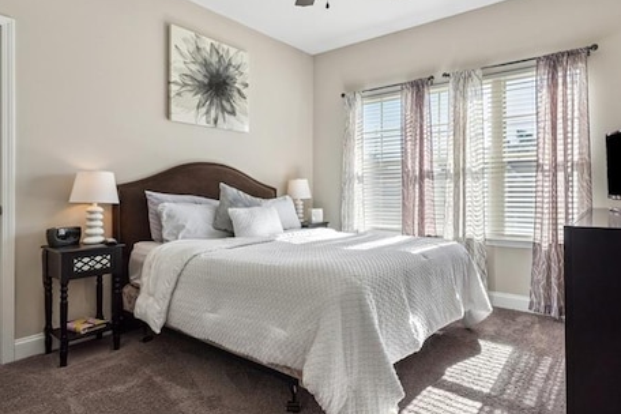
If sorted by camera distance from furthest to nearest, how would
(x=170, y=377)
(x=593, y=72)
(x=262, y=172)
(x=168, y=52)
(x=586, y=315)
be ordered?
(x=262, y=172) → (x=168, y=52) → (x=593, y=72) → (x=170, y=377) → (x=586, y=315)

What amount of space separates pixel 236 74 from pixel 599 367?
3.94m

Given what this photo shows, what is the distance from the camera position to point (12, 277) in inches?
114

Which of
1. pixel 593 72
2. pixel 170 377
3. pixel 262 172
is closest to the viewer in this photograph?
pixel 170 377

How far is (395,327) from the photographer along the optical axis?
2004mm

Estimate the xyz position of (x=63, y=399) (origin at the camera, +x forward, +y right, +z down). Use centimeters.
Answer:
(232, -130, 103)

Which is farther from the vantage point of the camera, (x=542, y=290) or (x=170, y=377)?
(x=542, y=290)

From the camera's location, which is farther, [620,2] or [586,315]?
[620,2]

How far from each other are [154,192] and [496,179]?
3127 mm

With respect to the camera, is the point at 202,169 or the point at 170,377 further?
the point at 202,169

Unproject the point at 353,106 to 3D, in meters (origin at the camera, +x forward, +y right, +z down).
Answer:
(4.69, 0.54, -1.21)

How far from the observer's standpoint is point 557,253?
10.5 feet

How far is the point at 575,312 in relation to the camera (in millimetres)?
1485

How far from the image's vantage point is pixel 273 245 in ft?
9.33

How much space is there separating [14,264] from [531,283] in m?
3.97

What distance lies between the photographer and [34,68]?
297 centimetres

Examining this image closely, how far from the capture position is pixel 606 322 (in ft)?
4.66

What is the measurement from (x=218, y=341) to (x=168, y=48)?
8.82ft

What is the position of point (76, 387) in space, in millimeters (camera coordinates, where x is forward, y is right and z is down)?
(2453, -1306, 1022)

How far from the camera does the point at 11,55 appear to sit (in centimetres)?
286

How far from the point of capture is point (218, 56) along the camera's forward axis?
160 inches

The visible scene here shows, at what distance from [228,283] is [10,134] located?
1.84m

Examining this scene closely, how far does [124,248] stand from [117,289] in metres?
0.40
